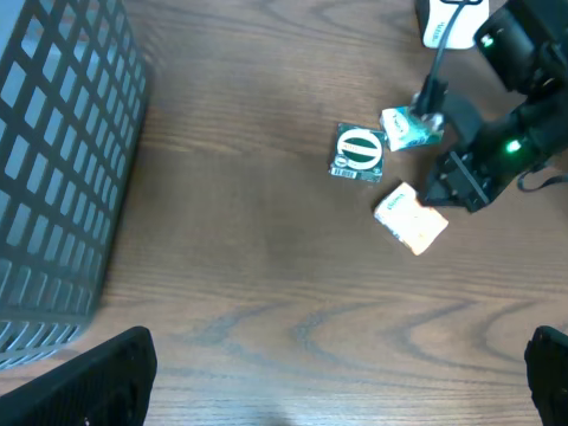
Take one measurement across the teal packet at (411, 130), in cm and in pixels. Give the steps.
True span ≈ 4.9 cm
Edges: (408, 109), (414, 146)
Span in the image = √((414 - 408)² + (146 - 109)²) = 37 px
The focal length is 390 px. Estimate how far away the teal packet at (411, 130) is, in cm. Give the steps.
Distance from the camera = focal length × true span / span in the image = 390 × 4.9 / 37 = 51.6 cm
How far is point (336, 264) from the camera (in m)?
0.45
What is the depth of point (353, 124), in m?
0.49
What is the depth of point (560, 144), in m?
0.31
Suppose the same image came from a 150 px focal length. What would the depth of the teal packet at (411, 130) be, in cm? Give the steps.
Distance from the camera = focal length × true span / span in the image = 150 × 4.9 / 37 = 19.9 cm
